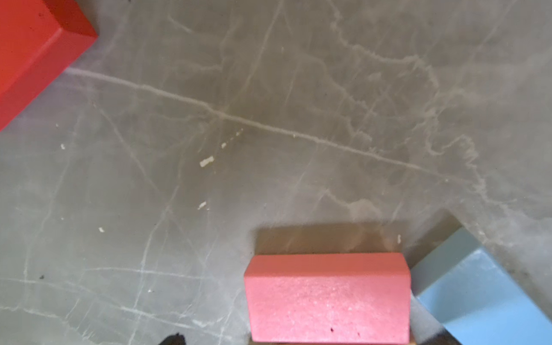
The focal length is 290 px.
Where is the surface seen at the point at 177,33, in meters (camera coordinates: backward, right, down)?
(-0.108, -0.034, -0.046)

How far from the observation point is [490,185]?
0.098 meters

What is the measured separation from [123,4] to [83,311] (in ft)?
0.424

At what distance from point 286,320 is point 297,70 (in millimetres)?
87

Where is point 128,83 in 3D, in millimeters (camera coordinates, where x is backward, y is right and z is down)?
(-116, -55, -31)

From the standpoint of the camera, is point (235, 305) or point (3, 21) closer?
point (3, 21)

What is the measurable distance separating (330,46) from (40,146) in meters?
0.123

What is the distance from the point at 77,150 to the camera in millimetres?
127

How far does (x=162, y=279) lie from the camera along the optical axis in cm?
13.4

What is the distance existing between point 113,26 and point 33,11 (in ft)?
0.069

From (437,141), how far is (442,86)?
1.7 cm

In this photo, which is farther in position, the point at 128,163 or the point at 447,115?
the point at 128,163

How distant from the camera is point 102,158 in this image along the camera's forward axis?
0.412 ft

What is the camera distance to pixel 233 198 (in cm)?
11.8

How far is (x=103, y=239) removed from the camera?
135 mm

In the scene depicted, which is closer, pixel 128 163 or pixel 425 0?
pixel 425 0

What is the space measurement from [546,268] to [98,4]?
190 mm

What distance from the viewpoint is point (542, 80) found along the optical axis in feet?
0.289

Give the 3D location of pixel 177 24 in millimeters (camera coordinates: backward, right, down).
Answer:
(-108, -34, -48)

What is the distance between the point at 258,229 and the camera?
0.119 m

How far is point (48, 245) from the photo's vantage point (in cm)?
14.1
